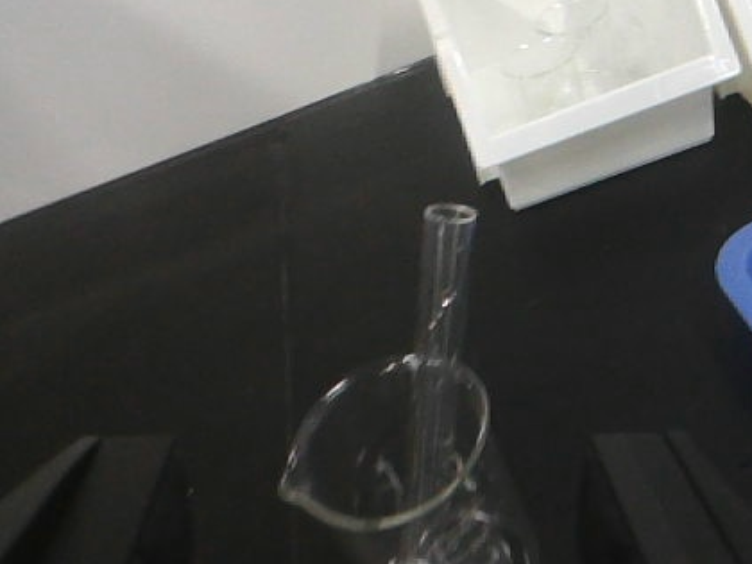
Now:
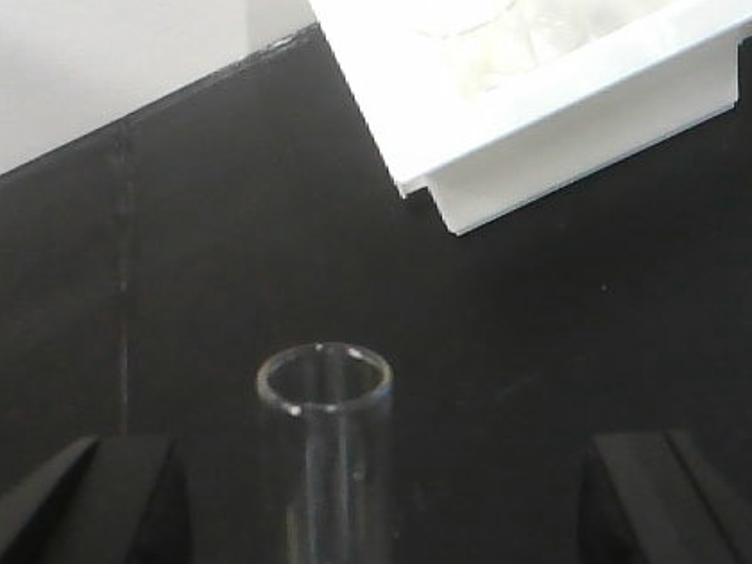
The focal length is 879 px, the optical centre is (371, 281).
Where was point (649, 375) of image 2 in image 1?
[624, 298]
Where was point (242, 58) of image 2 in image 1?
[372, 79]
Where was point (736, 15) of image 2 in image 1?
[707, 80]
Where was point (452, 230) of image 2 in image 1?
[512, 207]
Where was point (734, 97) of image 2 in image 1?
[711, 133]
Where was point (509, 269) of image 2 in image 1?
[548, 234]
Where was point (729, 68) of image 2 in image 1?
[708, 114]
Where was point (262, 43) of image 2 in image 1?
[387, 70]
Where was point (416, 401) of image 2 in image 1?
[478, 307]
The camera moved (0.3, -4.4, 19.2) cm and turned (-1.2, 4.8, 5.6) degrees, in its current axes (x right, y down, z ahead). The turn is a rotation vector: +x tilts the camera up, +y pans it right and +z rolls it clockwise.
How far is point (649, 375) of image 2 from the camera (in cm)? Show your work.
Same point in image 1: (624, 298)
Lens distortion: small
Without the rotation = (624, 298) rotated by (1.2, -4.8, -5.6) degrees = (546, 259)
Disparity in y = 259 - 375 = -116 px
Pixels from centre = 259 - 281 = -22 px
Depth = (focal length * move down - pixels from centre * move ahead) / disparity = (879 * (-4.4) - (-22) * 19.2) / (-116) = (-3867.6 - (-422.4)) / (-116) = -3445.2 / (-116) = 29.7 cm
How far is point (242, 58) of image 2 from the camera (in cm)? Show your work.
Same point in image 1: (372, 79)
Lens distortion: small
Without the rotation = (372, 79) rotated by (1.2, -4.8, -5.6) degrees = (277, 63)
Disparity in x = 277 - 242 = 35 px
Pixels from centre = 277 - 371 = -94 px
Depth = (focal length * move right - pixels from centre * move ahead) / disparity = (879 * 0.3 - (-94) * 19.2) / 35 = (263.7 - (-1804.8)) / 35 = 2068.5 / 35 = 59.1 cm
